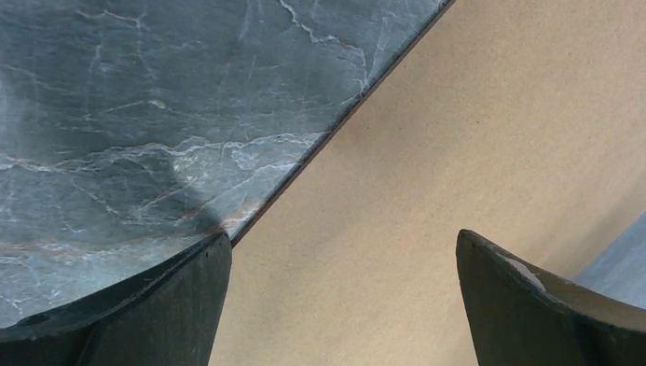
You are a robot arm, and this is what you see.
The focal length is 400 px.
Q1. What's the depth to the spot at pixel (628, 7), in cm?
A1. 17.5 centimetres

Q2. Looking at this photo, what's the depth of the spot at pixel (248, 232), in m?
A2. 0.155 metres

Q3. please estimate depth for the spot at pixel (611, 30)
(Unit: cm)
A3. 17.9 centimetres

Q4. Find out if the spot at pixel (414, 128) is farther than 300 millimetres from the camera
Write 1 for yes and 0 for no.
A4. 0

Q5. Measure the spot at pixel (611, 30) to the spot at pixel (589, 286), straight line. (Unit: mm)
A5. 292 millimetres

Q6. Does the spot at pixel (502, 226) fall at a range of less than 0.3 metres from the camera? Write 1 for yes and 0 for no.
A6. 1

